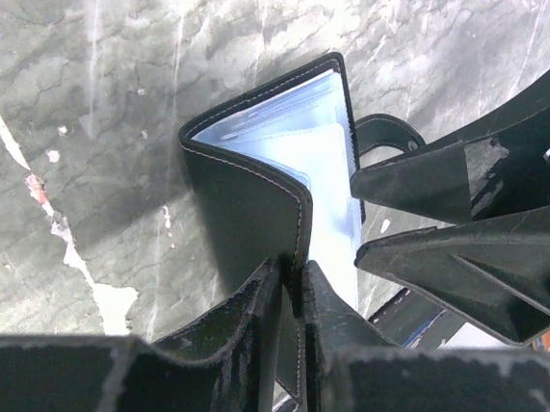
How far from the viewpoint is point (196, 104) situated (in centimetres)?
16.6

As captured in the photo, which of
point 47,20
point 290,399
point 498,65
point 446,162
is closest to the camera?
point 47,20

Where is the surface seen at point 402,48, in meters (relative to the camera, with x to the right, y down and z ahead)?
(0.072, -0.088, 0.229)

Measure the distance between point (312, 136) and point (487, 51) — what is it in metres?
0.192

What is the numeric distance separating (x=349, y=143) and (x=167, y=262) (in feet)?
0.328

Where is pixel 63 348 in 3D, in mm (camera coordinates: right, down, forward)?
(-17, 12, 35)

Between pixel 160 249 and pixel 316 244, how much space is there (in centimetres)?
7.1

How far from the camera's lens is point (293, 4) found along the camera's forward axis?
0.177 meters

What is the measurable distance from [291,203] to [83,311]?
3.75 inches

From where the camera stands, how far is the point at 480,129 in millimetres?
175

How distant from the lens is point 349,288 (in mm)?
227

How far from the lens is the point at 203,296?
201 millimetres

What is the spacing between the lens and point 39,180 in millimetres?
141

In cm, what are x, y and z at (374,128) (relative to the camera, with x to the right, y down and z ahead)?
(5.6, -4.4, 23.1)

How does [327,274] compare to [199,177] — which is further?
[327,274]

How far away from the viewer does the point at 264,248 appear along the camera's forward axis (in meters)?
0.152

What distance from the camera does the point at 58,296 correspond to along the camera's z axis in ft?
0.517

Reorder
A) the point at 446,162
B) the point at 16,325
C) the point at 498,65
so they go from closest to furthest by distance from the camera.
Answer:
the point at 16,325 → the point at 446,162 → the point at 498,65

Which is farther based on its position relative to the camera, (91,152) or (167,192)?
(167,192)

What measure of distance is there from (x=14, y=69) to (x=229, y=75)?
0.073 meters

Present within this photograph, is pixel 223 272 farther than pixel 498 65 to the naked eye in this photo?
No

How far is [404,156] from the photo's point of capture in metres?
0.183

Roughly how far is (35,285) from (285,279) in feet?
0.289
